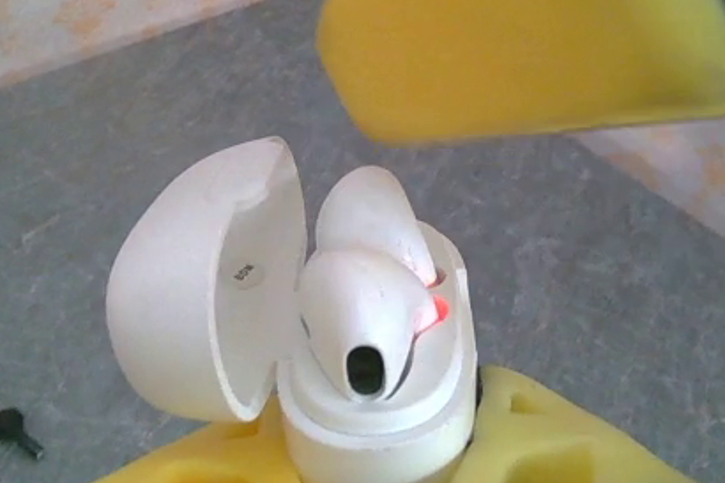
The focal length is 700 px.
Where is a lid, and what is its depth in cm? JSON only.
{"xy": [204, 321], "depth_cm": 6.5}
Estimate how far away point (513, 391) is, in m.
0.083
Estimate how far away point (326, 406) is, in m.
0.066
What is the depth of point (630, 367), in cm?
50.9
